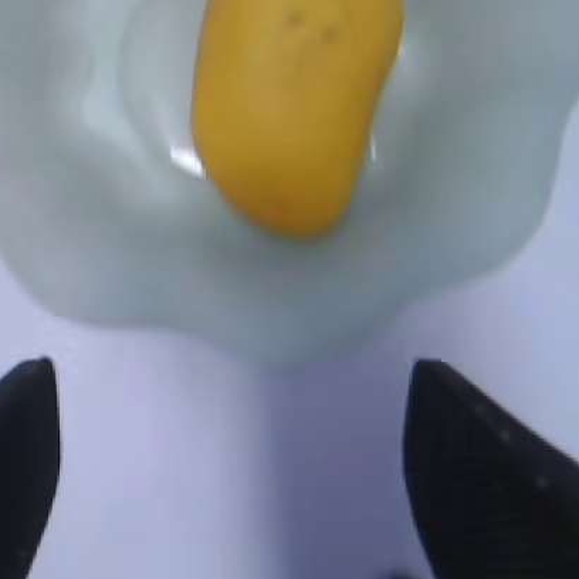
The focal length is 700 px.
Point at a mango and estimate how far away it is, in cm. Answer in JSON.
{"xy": [298, 65], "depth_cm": 20.2}
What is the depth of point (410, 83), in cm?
24.6
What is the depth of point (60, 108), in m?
0.256
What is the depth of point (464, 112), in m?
0.226
